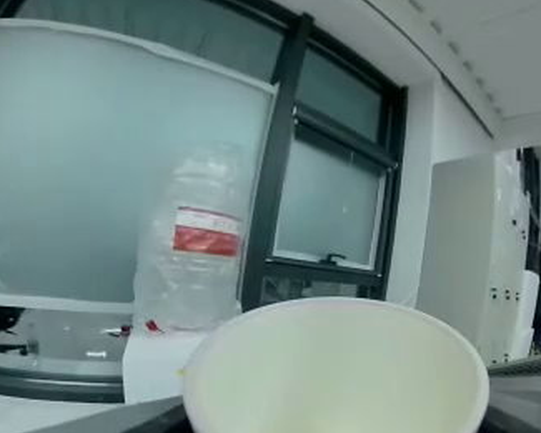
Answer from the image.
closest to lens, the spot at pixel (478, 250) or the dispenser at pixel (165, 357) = dispenser at pixel (165, 357)
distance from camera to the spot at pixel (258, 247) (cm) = 117.3
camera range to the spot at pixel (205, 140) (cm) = 119.9
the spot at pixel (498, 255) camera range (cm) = 96.2
